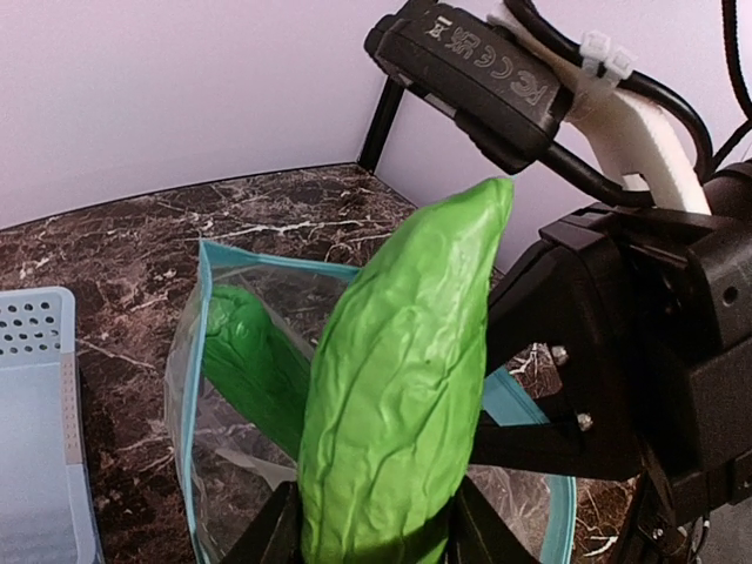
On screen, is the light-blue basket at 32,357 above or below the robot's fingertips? above
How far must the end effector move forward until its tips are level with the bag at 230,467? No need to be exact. roughly 13 cm
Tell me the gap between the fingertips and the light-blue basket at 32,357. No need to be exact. roughly 33 cm
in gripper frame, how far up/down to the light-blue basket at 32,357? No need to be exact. 8 cm down
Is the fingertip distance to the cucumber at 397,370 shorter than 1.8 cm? nope
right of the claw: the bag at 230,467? nope
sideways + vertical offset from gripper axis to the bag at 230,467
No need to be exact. 11 cm left; 15 cm down
